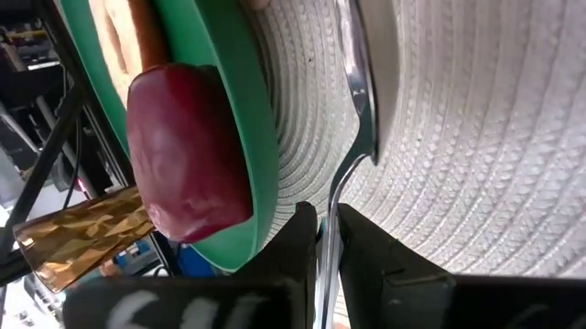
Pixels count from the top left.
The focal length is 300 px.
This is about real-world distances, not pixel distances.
The vector from the spot at x=157, y=52 to the spot at x=233, y=71 has a length of 4.2 inches.
The photo places the spot at x=88, y=117 at a depth of 21.0 inches.
A straight line from the spot at x=501, y=97 to the spot at x=272, y=18 would be 3.8 inches long.
The photo places the spot at x=229, y=263 at a depth of 8.3 inches.
Between the spot at x=233, y=71 and the spot at x=501, y=97, the object deeper in the scene is the spot at x=233, y=71.
Along the camera's viewing axis, the spot at x=157, y=52 is 7.3 inches out.
